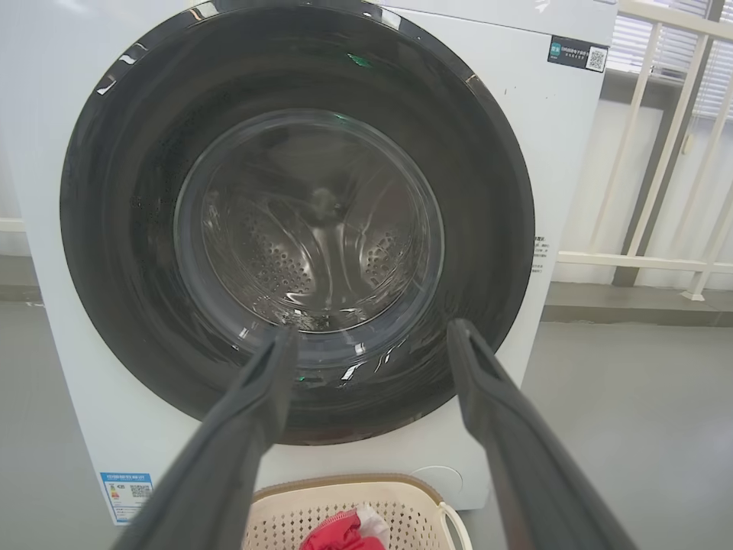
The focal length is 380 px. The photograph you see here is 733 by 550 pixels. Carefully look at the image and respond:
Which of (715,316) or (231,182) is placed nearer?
(231,182)

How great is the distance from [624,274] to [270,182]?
1.70 meters

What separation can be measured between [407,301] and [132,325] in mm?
309

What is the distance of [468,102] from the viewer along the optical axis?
1.101 ft

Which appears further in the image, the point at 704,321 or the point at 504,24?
the point at 704,321

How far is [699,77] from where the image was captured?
1.17 m

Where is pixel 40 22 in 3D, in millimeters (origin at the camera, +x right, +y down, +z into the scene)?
(-293, -226, 322)

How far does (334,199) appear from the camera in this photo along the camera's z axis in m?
0.43

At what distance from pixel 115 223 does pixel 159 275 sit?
6.8 centimetres

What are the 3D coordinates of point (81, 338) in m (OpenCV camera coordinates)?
(-0.328, 0.073, 0.437)

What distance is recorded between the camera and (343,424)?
466 mm

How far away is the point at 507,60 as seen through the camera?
36.0 cm

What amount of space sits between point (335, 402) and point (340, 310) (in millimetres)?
115

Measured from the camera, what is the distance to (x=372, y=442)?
525mm

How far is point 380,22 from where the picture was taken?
0.31 meters

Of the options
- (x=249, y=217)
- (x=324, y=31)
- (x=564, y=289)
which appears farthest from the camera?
(x=564, y=289)

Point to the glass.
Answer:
[309, 221]

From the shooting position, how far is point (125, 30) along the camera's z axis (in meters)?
0.33
